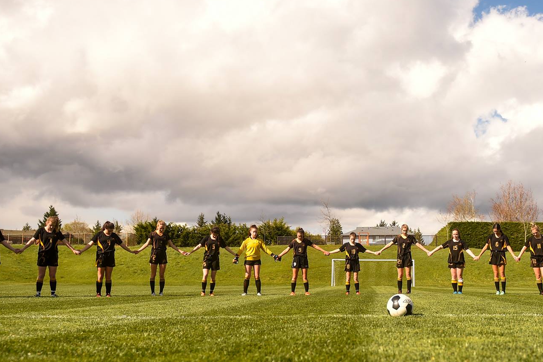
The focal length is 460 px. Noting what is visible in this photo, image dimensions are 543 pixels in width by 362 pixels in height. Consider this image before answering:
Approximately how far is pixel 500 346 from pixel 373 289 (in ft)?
51.9

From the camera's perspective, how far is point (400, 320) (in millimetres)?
6188

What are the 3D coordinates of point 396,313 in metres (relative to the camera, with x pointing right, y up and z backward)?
(1.96, -2.08, -6.83)

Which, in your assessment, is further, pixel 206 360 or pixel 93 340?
pixel 93 340

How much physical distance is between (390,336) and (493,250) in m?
12.1

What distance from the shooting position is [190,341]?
455 cm

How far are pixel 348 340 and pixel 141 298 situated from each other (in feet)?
32.2

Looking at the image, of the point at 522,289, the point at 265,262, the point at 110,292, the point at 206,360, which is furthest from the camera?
the point at 265,262

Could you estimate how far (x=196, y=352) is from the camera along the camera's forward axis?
3.89 metres

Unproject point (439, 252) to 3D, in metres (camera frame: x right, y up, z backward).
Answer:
(14.32, -6.09, -37.19)

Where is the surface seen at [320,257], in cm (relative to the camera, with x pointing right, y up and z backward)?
(411, -643, -3742)

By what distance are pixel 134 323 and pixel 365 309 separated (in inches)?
165

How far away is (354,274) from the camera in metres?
17.9

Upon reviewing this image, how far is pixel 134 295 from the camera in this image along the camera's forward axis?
49.7 feet

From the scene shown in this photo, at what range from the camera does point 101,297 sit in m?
13.4

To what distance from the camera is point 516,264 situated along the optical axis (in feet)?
103

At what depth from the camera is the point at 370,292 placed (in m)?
16.3

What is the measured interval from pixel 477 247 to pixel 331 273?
1833cm

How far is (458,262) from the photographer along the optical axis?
14.6 metres

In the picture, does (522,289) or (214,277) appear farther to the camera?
(522,289)

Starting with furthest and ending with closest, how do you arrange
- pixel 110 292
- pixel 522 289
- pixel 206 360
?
pixel 522 289
pixel 110 292
pixel 206 360

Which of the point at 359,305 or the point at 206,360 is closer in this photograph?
the point at 206,360

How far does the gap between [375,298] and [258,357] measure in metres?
8.86
